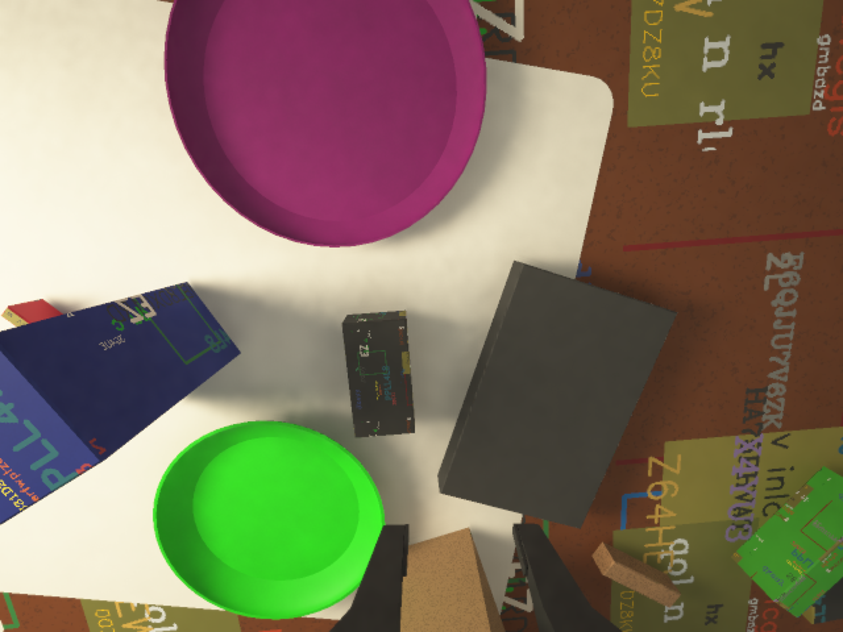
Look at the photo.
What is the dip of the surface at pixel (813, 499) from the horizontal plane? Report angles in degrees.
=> 90
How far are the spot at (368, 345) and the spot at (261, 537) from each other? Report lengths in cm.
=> 15
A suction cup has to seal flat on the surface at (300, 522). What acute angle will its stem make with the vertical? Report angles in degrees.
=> 0
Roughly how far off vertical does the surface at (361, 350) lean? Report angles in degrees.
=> 90
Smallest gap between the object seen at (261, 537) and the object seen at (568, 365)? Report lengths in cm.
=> 4
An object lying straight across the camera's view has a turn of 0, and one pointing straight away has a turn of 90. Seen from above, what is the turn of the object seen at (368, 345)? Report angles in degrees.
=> 86
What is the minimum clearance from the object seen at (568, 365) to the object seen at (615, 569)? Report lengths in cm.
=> 4
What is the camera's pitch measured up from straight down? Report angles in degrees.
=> 13
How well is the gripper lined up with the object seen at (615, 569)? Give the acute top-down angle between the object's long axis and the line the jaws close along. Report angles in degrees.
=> 31
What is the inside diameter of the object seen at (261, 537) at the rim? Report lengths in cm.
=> 13
